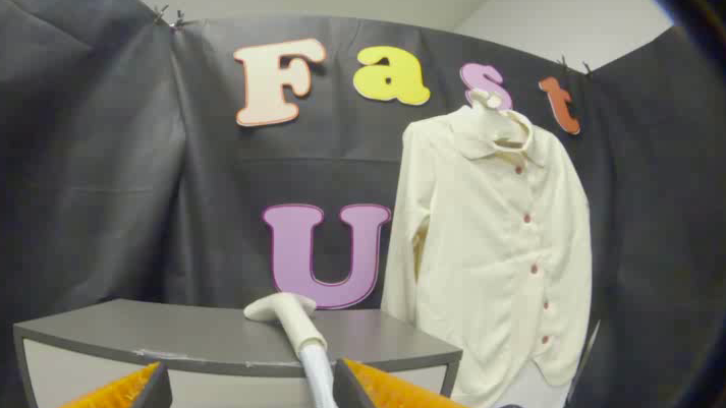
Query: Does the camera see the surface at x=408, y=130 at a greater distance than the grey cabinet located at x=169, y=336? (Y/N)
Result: Y
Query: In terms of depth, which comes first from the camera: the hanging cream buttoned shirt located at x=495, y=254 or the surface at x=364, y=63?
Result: The hanging cream buttoned shirt located at x=495, y=254, I think.
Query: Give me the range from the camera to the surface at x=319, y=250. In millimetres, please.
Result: It's about 811mm away.
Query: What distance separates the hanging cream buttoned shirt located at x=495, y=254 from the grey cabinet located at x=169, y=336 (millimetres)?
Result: I'd say 496mm.
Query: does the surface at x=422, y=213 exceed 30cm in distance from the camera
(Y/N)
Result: Y
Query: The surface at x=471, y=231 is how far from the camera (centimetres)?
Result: Approximately 52.2cm.
